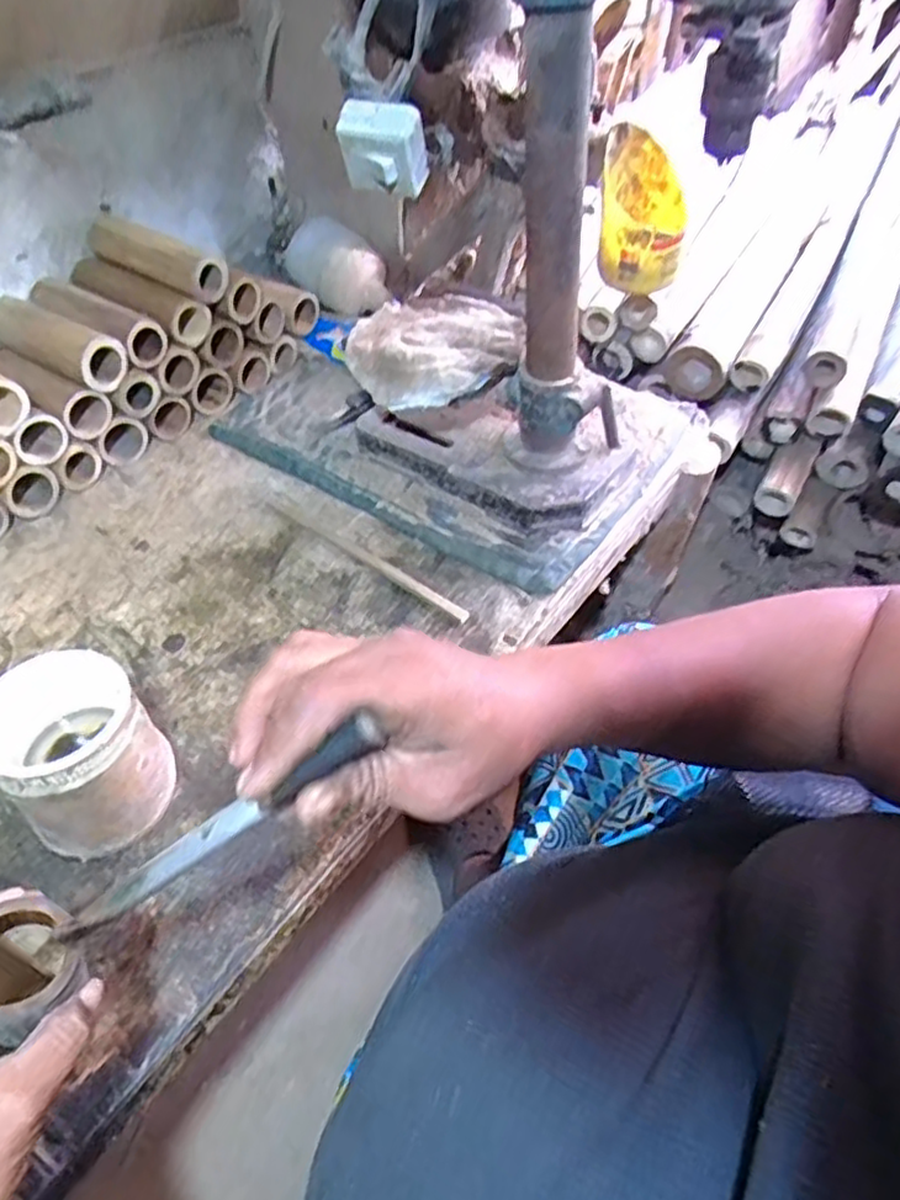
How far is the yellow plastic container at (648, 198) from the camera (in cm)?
79.4
